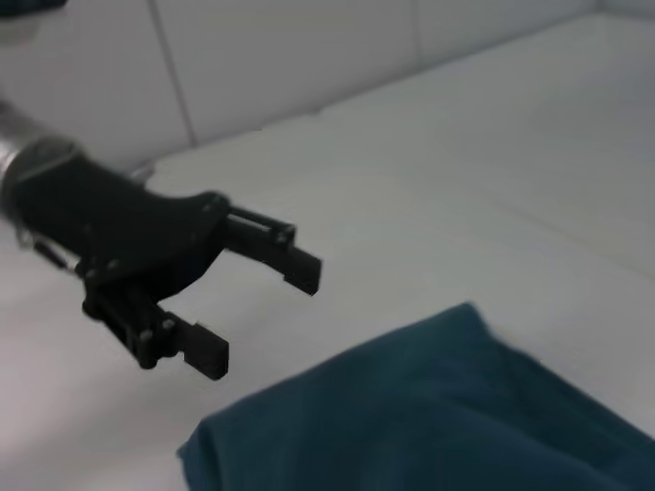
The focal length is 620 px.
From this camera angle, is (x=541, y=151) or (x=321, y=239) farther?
(x=541, y=151)

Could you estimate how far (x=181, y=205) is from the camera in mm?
315

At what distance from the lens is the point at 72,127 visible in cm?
79.8

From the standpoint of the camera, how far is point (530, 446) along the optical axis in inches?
11.61

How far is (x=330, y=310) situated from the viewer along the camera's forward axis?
48.9cm

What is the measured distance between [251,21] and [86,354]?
0.540m

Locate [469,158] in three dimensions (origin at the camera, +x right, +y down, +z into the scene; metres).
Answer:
(0.152, -0.101, 0.695)

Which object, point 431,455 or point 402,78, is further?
point 402,78

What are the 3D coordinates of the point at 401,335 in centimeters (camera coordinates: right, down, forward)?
(4.2, 5.3, 38.2)

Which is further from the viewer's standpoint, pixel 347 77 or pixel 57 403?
pixel 347 77

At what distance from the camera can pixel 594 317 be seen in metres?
0.440

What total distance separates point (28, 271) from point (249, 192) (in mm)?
239

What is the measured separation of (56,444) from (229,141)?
0.521 meters

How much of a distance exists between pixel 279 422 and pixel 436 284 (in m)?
0.213

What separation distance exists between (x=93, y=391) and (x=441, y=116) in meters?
0.555

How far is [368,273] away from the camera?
52.5cm

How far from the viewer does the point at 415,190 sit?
2.116ft

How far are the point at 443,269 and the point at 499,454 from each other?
23.9 centimetres

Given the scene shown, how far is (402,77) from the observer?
1.008 meters

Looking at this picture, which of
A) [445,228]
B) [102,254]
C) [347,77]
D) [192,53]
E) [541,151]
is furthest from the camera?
[347,77]

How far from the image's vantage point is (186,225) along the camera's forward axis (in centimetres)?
30.5

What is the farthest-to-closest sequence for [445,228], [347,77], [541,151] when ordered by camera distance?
1. [347,77]
2. [541,151]
3. [445,228]

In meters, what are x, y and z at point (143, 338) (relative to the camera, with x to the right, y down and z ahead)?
(-0.083, 0.039, 0.272)
